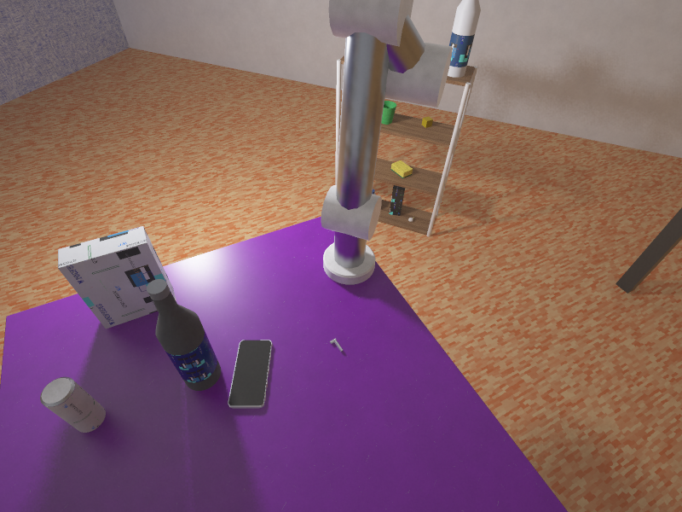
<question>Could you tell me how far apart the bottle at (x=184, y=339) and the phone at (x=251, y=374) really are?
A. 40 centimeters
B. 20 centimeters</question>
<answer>B</answer>
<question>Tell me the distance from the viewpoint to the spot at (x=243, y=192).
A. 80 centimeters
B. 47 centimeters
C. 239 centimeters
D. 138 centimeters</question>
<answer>C</answer>
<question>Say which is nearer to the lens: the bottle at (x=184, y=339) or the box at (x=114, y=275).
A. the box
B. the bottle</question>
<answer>B</answer>
